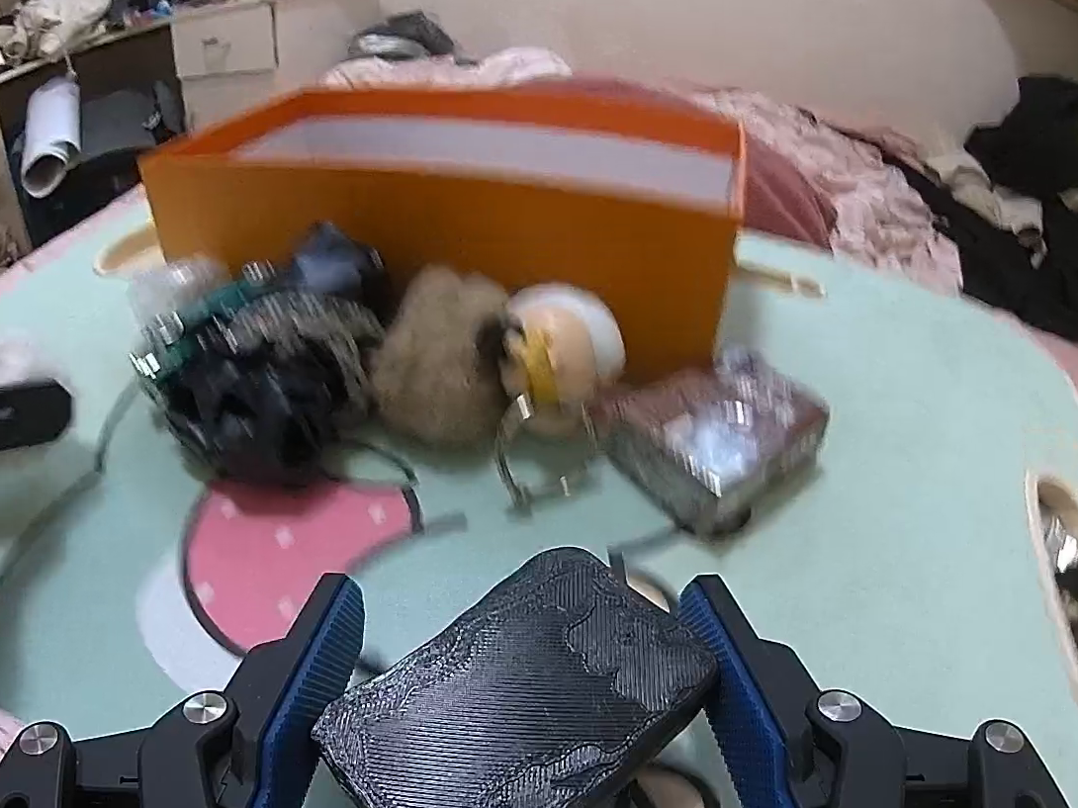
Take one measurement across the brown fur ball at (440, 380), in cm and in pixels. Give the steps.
True size: about 5.5 cm
Edges: (440, 267), (440, 445)
Size in the image = 445 - 267 = 178 px
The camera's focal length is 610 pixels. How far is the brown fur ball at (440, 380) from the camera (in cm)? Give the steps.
Depth = focal length * true size / size in the image = 610 * 5.5 / 178 = 18.8 cm
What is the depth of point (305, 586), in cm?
14.8
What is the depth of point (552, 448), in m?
0.186
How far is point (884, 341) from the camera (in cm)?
23.8
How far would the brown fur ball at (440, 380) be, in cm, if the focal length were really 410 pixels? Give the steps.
Depth = focal length * true size / size in the image = 410 * 5.5 / 178 = 12.7 cm
